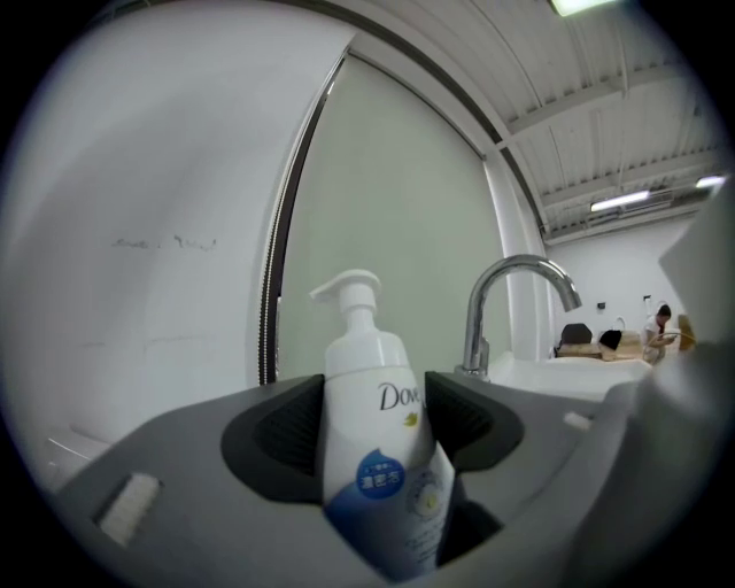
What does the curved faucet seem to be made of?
It seems to be made of shiny, chrome-like metal.
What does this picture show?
A gripper holds a Dove pump bottle in front of a pale panel, with a faucet beside it and a person in the background of a bright room.
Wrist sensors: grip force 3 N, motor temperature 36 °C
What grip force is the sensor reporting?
3 N
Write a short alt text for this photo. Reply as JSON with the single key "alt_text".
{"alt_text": "Fisheye view of a gripper holding a white and blue pump bottle near a sink with a curved faucet"}
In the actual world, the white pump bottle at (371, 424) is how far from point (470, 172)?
Approx. 56.8 inches.
